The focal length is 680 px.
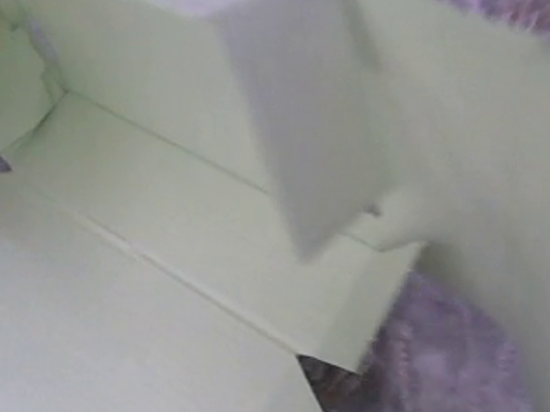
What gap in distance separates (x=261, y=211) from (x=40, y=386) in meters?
0.094

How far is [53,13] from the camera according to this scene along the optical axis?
0.223 meters

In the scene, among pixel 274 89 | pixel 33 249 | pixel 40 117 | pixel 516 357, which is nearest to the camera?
pixel 274 89

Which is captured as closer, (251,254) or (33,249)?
(251,254)

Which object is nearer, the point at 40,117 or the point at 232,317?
the point at 232,317

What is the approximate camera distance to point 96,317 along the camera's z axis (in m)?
0.232

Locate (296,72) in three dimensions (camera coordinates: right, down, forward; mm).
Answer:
(4, -23, 120)

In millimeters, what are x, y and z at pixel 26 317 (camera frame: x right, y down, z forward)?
(-86, 39, 238)

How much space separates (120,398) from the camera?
21.6 centimetres

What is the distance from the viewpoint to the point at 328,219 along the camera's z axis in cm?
13.4

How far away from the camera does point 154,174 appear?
253 millimetres

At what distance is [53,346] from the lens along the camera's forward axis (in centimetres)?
23.1

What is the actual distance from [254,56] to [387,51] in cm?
3.0

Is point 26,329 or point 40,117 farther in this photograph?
point 40,117

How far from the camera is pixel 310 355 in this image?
0.207 m

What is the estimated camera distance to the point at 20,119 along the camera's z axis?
10.34 inches

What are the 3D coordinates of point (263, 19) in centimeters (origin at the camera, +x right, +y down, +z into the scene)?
(-0.2, -3.0, 11.2)

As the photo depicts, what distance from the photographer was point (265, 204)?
0.236 metres

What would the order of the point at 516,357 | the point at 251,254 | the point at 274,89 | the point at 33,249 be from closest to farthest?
the point at 274,89
the point at 516,357
the point at 251,254
the point at 33,249

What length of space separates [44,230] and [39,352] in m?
0.047

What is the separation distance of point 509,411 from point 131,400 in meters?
0.117

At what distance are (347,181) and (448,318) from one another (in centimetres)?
10.1
